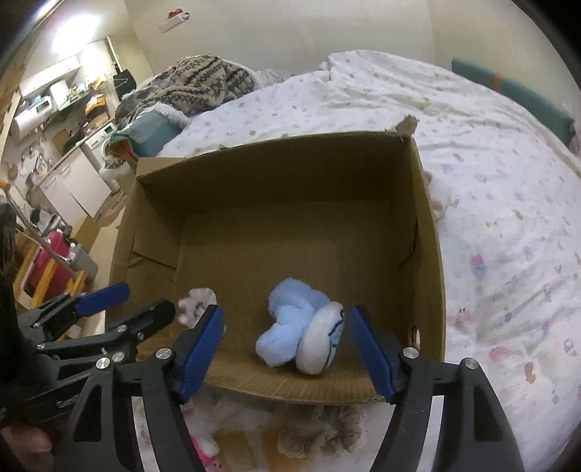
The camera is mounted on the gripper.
Looking at this photo, what's the depth of the spot at pixel column 406, row 221?

176 millimeters

Tell which is farther away: the spot at pixel column 151, row 128 or the spot at pixel column 417, row 211.

the spot at pixel column 151, row 128

is the spot at pixel column 309, row 418 closer than 74 millimeters to the camera
Write 1 for yes and 0 for no.

0

Depth to the spot at pixel column 208, row 383, please.

124 millimeters

